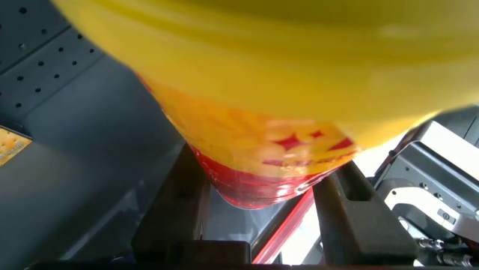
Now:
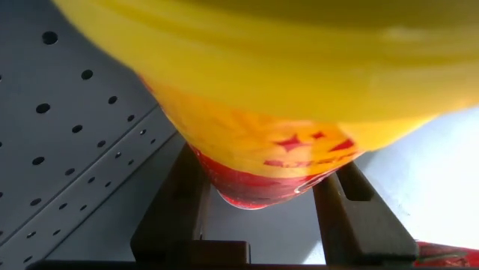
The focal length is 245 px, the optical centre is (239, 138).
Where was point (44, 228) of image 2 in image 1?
[70, 50]
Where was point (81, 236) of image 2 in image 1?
[91, 71]
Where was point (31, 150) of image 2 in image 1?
out of view
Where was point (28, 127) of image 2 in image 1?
out of view
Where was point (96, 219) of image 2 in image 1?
[101, 63]
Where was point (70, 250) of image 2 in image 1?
[84, 78]
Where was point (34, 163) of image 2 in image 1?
out of view
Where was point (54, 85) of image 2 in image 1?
out of view
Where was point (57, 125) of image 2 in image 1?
out of view
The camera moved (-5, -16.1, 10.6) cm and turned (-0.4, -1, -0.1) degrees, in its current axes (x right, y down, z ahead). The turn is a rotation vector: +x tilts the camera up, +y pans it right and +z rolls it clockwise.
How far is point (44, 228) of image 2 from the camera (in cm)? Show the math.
In image 1: (70, 50)
Lens distortion: small
Without the rotation = (70, 50) rotated by (0.4, 1, 0.1) degrees = (76, 49)
Disparity in y = 49 − 228 = -179 px
Pixels from centre = 49 − 138 = -89 px
Depth = (focal length × move down − pixels from centre × move ahead) ÷ disparity = (245 × (-16.1) − (-89) × 10.6) ÷ (-179) = (-3944.5 − (-943.4)) ÷ (-179) = -3001.1 ÷ (-179) = 16.8 cm
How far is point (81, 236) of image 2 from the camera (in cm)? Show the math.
In image 1: (91, 71)
Lens distortion: small
Without the rotation = (91, 71) rotated by (0.4, 1, 0.1) degrees = (97, 70)
Disparity in y = 70 − 236 = -166 px
Pixels from centre = 70 − 138 = -68 px
Depth = (focal length × move down − pixels from centre × move ahead) ÷ disparity = (245 × (-16.1) − (-68) × 10.6) ÷ (-166) = (-3944.5 − (-720.8)) ÷ (-166) = -3223.7 ÷ (-166) = 19.4 cm
